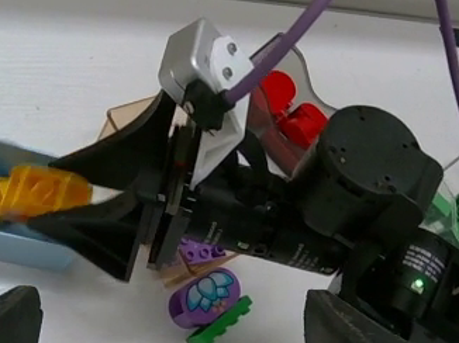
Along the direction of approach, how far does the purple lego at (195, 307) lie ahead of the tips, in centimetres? 17.9 cm more.
